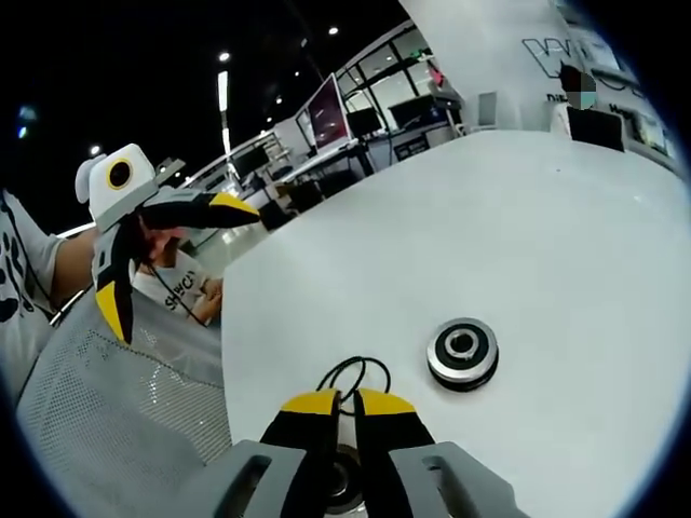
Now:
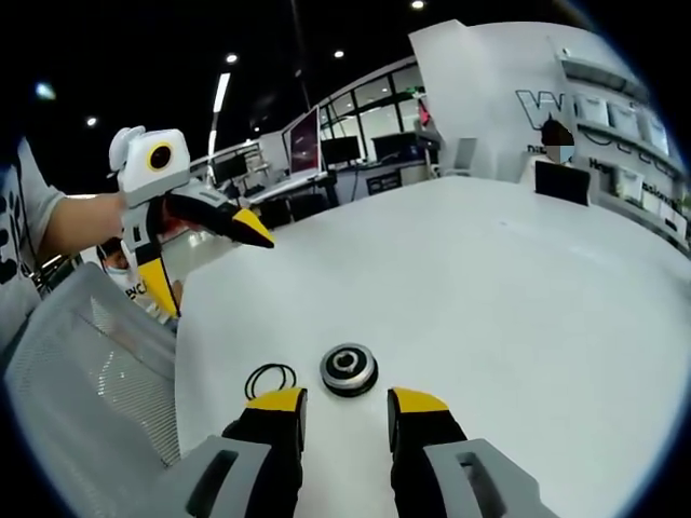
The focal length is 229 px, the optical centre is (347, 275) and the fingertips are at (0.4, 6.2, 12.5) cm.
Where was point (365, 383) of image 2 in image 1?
[486, 372]
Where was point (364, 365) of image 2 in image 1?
[486, 348]
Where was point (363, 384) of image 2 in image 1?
[484, 374]
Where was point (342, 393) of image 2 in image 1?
[456, 386]
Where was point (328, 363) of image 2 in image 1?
[438, 347]
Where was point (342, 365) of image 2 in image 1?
[458, 349]
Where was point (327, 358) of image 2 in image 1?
[435, 341]
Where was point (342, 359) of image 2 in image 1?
[456, 342]
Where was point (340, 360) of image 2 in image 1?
[454, 343]
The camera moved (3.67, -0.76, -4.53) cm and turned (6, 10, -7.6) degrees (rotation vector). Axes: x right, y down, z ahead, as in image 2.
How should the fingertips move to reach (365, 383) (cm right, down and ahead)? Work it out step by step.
In image 1: (486, 372)
Lens distortion: too large to triangulate
Depth ≈ 15.2 cm
Right of the camera ≈ 1.3 cm
Down from the camera ≈ 7.8 cm
Offset = (right, down, depth) − fingertips = (1.3, 7.8, 15.2) − (0.4, 6.2, 12.5) = (0.9, 1.6, 2.7) cm
If I closed now, would that point be between the fingertips? no
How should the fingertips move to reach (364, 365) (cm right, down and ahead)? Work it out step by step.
In image 1: (486, 348)
Lens distortion: too large to triangulate
Depth ≈ 15.8 cm
Right of the camera ≈ 1.3 cm
Down from the camera ≈ 6.6 cm
Offset = (right, down, depth) − fingertips = (1.3, 6.6, 15.8) − (0.4, 6.2, 12.5) = (0.9, 0.4, 3.3) cm
If I closed now, would that point be between the fingertips? no
